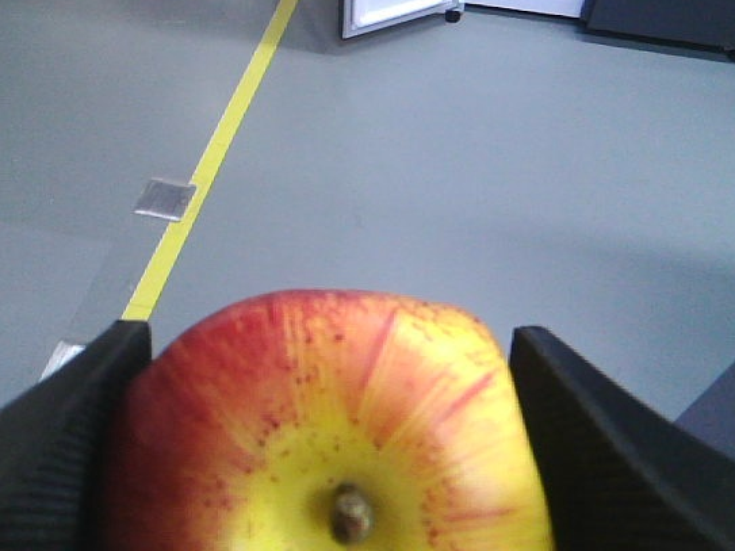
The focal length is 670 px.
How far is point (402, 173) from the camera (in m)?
1.654
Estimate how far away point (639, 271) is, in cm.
146.8
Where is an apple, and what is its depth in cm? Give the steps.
Position in the image: (313, 419)
Opposite edges: (114, 420), (521, 420)
Size in the image = 521 - 114 = 407 px
Real size: about 6.0 cm
Distance from the camera = focal length * real size / size in the image = 670 * 6.0 / 407 = 9.9 cm
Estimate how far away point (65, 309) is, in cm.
140.7
